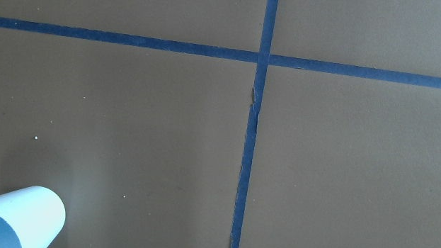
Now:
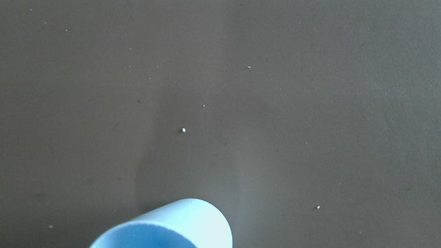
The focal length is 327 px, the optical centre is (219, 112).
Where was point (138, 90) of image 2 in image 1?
[3, 105]
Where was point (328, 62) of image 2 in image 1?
[137, 100]
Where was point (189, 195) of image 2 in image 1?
[37, 183]
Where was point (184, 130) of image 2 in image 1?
[36, 137]
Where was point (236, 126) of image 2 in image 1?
[73, 138]
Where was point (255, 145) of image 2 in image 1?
[85, 152]
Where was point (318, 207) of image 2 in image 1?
[124, 196]
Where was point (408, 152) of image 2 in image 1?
[182, 165]
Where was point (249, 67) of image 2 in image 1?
[84, 97]
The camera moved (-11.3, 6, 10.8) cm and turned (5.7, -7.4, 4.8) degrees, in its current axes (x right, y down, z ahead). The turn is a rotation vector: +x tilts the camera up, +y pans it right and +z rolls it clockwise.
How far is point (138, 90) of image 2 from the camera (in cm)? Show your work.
Same point in image 1: (3, 105)
Lens distortion: small
Without the rotation = (3, 105) rotated by (-5.7, 7.4, -4.8) degrees = (60, 152)
Shift in x = 60 - 138 = -78 px
Pixels from centre = 60 - 219 = -159 px
Depth = (focal length · move right - pixels from centre · move ahead) / shift = (327 · (-11.3) - (-159) · 10.8) / (-78) = (-3695.1 - (-1717.2)) / (-78) = -1977.9 / (-78) = 25.4 cm
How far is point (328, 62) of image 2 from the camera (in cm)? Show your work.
Same point in image 1: (137, 100)
Lens distortion: small
Without the rotation = (137, 100) rotated by (-5.7, 7.4, -4.8) degrees = (181, 137)
Shift in x = 181 - 328 = -147 px
Pixels from centre = 181 - 219 = -38 px
Depth = (focal length · move right - pixels from centre · move ahead) / shift = (327 · (-11.3) - (-38) · 10.8) / (-147) = (-3695.1 - (-410.4)) / (-147) = -3284.7 / (-147) = 22.3 cm
